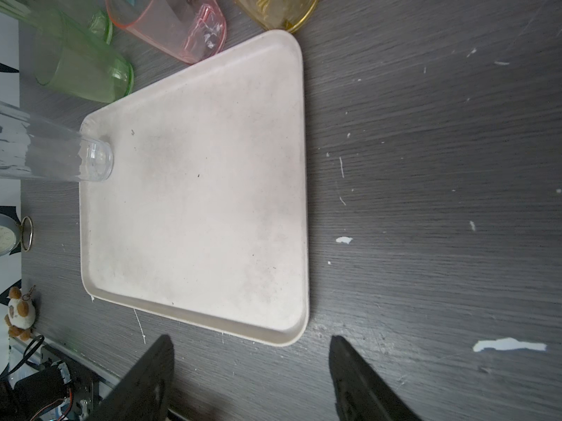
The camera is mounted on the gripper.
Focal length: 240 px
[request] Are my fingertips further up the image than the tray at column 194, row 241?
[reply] No.
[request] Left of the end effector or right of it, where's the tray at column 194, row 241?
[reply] Left.
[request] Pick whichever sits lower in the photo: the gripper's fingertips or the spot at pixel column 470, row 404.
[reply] The spot at pixel column 470, row 404.
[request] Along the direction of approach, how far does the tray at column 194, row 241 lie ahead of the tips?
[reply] 7 in.
